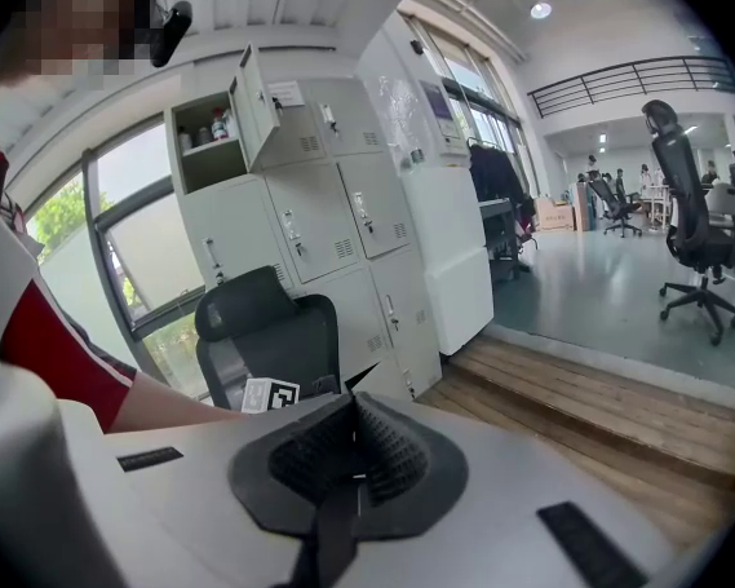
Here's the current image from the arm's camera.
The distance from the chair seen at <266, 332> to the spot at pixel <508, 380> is 1174mm.
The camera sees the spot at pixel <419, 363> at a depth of 1063mm.
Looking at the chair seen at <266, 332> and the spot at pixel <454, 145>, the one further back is the spot at pixel <454, 145>.
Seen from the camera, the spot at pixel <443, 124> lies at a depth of 1557mm.
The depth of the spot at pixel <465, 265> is 1047mm.
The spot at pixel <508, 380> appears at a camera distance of 883mm.
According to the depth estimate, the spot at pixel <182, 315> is 1000mm from the camera.
